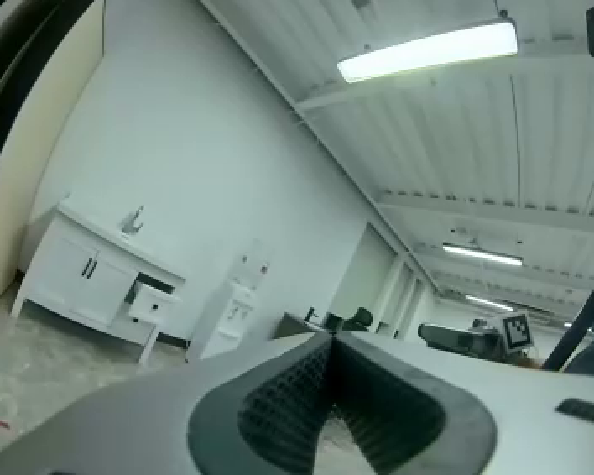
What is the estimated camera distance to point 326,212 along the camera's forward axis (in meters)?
3.420

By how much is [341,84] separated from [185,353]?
3.017 meters

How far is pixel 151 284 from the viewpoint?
177.8 centimetres

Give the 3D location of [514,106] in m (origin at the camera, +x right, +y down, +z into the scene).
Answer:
(1.651, -0.984, 1.382)

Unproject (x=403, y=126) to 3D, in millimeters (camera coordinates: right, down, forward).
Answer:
(1072, -1125, 2297)

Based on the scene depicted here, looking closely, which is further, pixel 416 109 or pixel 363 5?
pixel 416 109

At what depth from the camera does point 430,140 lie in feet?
7.417

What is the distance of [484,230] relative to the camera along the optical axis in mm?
3198

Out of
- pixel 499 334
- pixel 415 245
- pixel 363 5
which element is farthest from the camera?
pixel 415 245

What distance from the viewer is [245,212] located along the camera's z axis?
2.666 m

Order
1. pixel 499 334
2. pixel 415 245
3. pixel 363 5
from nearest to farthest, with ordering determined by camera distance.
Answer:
pixel 499 334
pixel 363 5
pixel 415 245

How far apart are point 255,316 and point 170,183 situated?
5.676ft

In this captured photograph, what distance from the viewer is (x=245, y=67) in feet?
7.511

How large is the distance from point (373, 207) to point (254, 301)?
2.660 meters

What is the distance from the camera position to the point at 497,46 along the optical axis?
2.755ft

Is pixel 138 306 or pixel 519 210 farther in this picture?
pixel 519 210

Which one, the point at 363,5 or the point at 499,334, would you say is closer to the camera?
the point at 499,334

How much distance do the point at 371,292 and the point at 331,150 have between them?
9.603 ft

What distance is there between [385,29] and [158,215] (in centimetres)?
237.2

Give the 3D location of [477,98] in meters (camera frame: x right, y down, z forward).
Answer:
(1.405, -1.086, 1.528)

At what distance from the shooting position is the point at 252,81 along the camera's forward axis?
237.0 centimetres

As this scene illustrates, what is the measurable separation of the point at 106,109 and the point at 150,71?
488mm

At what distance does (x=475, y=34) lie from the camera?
0.861 m
